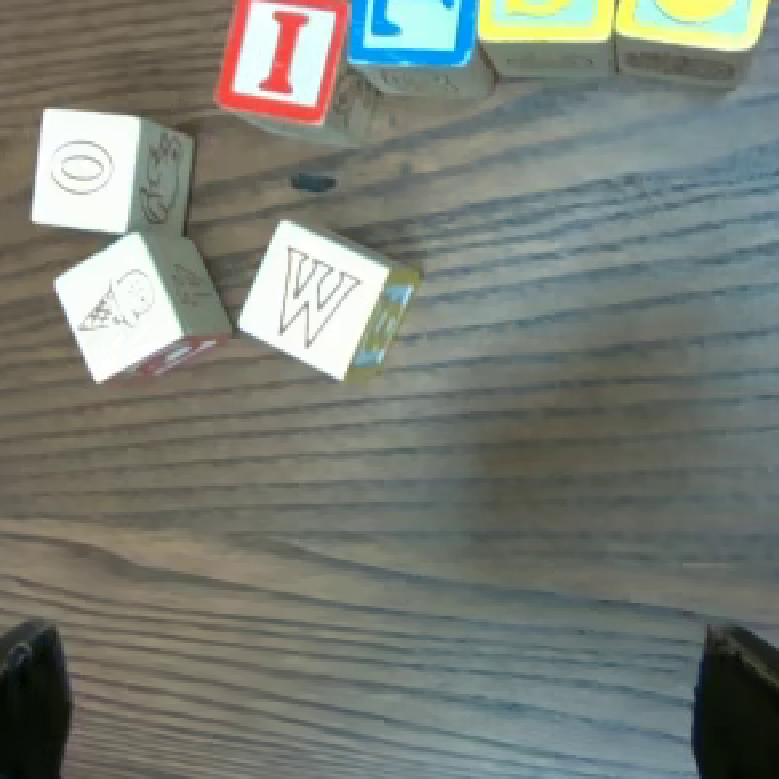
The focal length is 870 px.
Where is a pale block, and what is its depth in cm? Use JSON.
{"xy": [113, 166], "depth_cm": 22.2}
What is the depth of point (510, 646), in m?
0.23
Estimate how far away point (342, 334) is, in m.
0.20
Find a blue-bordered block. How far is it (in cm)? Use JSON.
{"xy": [417, 54], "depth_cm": 19.7}
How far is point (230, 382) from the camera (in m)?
0.25
